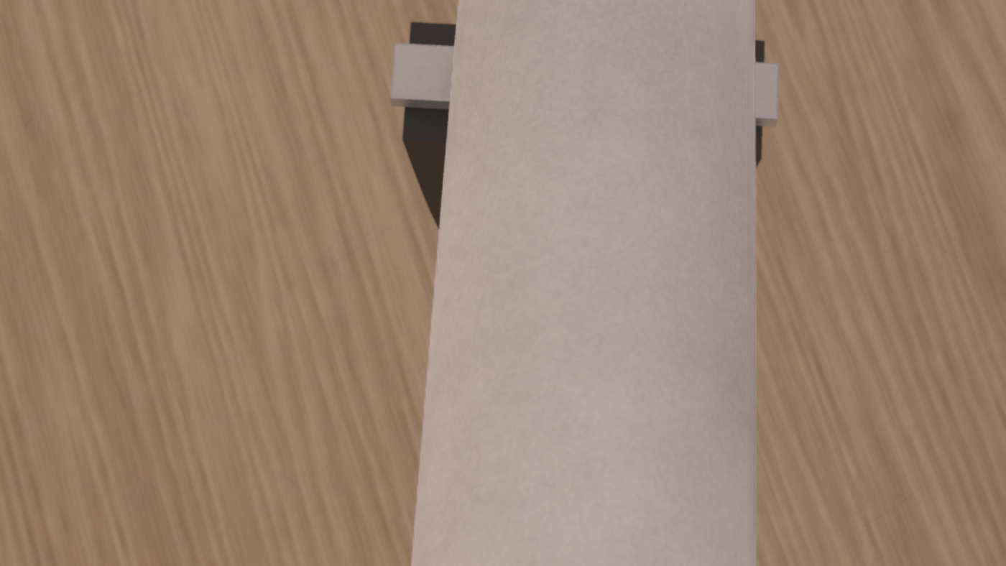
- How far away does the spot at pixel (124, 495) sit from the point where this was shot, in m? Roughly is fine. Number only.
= 1.9
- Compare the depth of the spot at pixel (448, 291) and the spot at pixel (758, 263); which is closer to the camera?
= spot at pixel (448, 291)
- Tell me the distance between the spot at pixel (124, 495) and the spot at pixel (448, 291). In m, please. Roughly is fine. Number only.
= 1.5
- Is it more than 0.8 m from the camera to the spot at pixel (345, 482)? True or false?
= True.
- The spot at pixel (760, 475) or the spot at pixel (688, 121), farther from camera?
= spot at pixel (760, 475)
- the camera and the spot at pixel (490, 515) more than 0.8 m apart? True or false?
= False.
